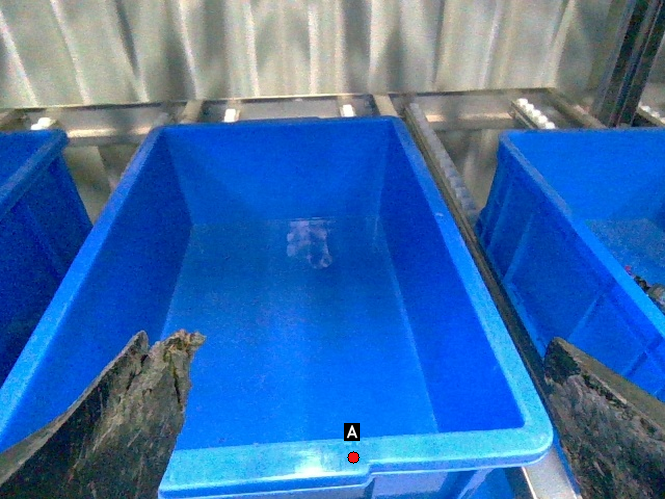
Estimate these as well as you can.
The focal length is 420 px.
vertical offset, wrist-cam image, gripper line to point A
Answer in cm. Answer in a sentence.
Viewed through the wrist-mounted camera, point A is displaced vertically from the gripper's boresight by 15 centimeters down.
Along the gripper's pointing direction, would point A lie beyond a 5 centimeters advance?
Yes
